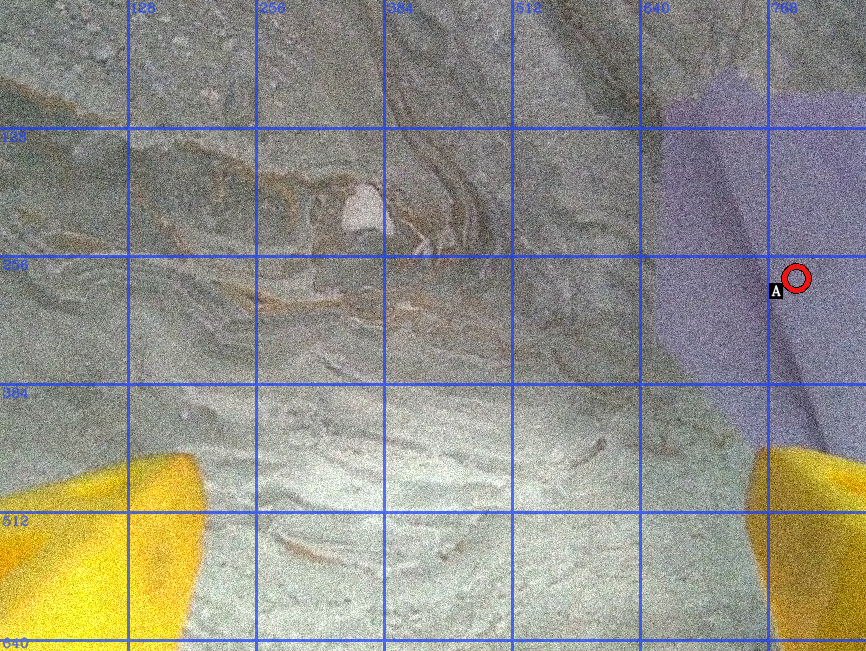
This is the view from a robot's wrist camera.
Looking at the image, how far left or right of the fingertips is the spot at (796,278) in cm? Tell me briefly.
Just about 11.6 cm right.
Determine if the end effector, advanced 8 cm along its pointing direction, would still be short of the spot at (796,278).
yes
